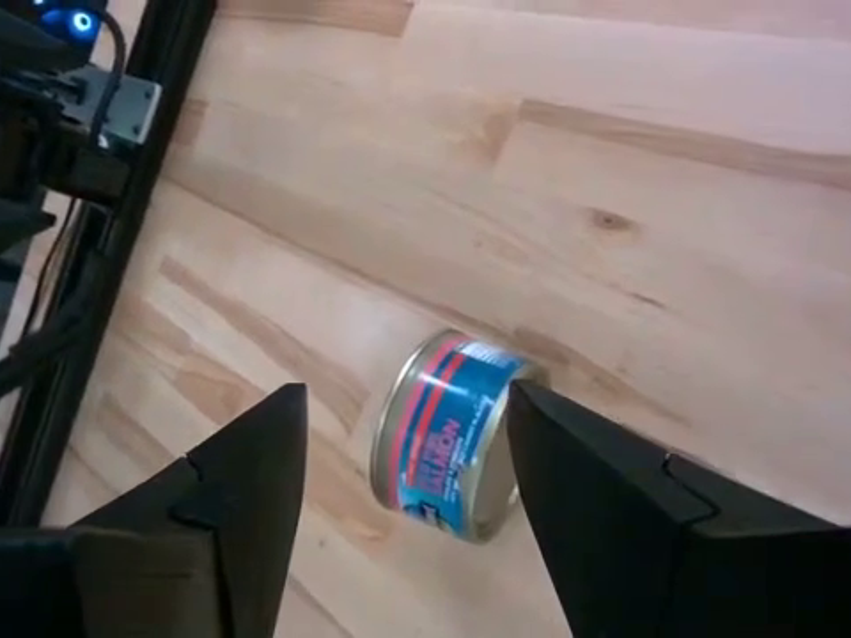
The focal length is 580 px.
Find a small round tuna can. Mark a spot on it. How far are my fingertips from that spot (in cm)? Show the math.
Where the fingertips would meet: at (420, 415), depth ≈ 10.9 cm
Small round tuna can: at (444, 479), depth ≈ 21.9 cm
Ahead = object depth − fingertip depth = 21.9 − 10.9 = 11.0 cm
Right of the fingertips ≈ 1.9 cm
Down from the fingertips ≈ 4.3 cm
Distance = √(ahead² + right² + down²) = √(11.0² + 1.9² + 4.3²) = 12.0 cm
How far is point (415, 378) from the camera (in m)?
0.231
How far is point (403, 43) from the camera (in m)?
0.352
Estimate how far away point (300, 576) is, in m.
0.352
